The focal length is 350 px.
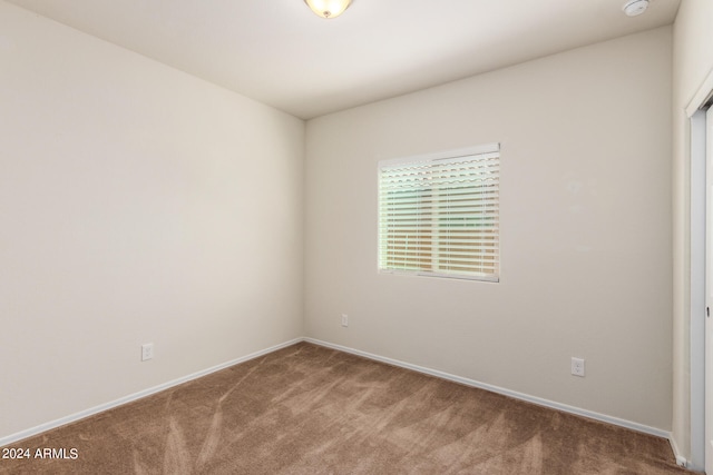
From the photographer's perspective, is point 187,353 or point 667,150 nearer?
point 667,150

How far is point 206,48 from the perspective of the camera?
2.61m

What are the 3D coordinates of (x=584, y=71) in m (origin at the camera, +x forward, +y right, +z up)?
(2.50, 1.63, 1.18)

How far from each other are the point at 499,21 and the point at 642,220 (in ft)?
5.26

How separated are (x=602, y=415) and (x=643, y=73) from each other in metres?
2.33

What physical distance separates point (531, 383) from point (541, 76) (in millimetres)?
2359

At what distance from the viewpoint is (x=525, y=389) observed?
2.74 metres

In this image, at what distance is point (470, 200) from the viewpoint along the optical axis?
303 centimetres

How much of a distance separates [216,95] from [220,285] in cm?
179

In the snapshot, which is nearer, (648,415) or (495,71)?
(648,415)

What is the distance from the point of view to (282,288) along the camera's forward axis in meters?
3.98

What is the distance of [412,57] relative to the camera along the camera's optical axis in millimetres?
2703

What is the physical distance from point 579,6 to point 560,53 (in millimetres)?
538

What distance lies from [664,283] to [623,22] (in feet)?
5.54

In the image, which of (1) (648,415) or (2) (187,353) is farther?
(2) (187,353)

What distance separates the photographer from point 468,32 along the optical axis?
2.37 metres

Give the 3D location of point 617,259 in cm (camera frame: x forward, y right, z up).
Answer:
(238, 178, -15)

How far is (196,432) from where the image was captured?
2268 mm

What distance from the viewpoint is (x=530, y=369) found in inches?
107

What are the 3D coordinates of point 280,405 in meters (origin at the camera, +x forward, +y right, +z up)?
(2.64, -0.58, -1.27)

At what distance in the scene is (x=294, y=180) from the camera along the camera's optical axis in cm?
411
